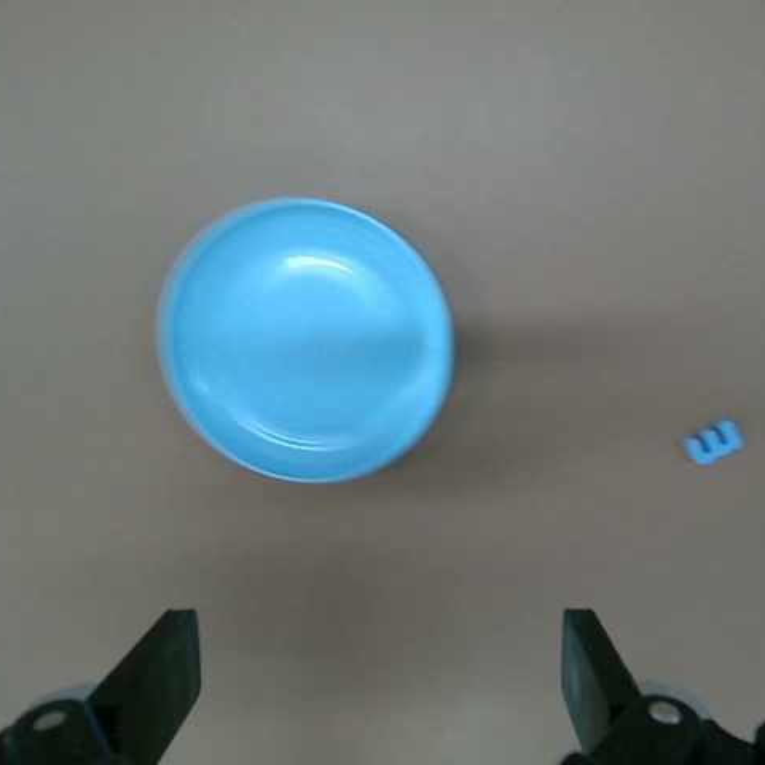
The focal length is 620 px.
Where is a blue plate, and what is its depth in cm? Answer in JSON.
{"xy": [305, 322], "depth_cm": 43.8}
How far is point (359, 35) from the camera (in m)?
0.395
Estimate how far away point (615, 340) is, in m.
0.446
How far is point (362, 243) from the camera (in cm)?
42.1
